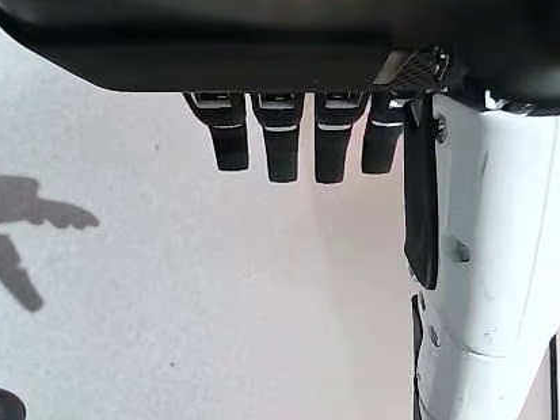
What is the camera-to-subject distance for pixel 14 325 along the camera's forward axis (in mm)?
525

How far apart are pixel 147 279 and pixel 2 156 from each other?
0.761ft

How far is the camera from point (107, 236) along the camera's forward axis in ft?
2.00

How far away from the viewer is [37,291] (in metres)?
0.55

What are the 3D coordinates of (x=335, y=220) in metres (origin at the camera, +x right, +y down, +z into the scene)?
(0.119, 0.022, 0.942)

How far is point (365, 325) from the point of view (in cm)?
94.4

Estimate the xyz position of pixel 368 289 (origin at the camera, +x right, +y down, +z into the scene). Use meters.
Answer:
(0.196, 0.178, 0.974)

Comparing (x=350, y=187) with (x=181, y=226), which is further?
(x=350, y=187)

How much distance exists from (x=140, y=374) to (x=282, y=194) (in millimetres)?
395

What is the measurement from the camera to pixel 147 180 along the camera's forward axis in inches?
26.03

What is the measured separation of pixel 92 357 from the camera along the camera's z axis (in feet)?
1.87

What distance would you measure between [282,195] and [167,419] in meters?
0.42

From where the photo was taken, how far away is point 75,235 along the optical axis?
1.915 ft

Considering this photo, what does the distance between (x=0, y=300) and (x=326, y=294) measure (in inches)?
21.49

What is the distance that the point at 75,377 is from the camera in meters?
0.55

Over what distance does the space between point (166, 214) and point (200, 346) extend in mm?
203

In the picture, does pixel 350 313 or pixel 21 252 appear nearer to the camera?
pixel 21 252

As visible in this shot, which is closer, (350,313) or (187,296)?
(187,296)

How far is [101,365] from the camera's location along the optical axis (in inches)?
22.62

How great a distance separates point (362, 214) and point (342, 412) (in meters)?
0.42

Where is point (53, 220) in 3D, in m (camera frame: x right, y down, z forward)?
(-0.282, 0.013, 0.573)
